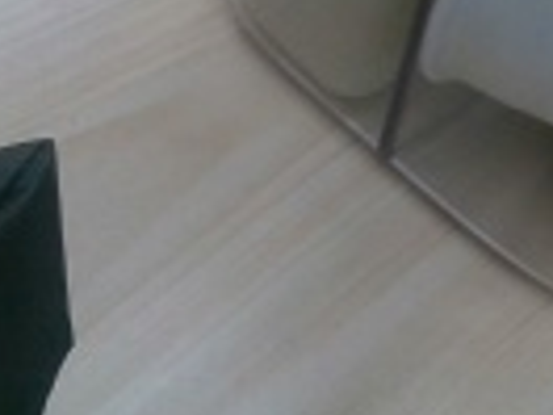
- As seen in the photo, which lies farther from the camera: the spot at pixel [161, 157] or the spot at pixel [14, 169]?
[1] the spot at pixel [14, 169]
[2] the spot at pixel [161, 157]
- 2
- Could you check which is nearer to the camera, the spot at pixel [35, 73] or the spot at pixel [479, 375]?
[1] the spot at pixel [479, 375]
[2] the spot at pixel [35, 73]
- 1
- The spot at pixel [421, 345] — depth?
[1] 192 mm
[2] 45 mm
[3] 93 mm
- 1
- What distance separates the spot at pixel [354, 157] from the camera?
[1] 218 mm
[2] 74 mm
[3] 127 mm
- 1
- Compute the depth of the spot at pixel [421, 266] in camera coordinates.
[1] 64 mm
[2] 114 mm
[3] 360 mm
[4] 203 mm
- 4
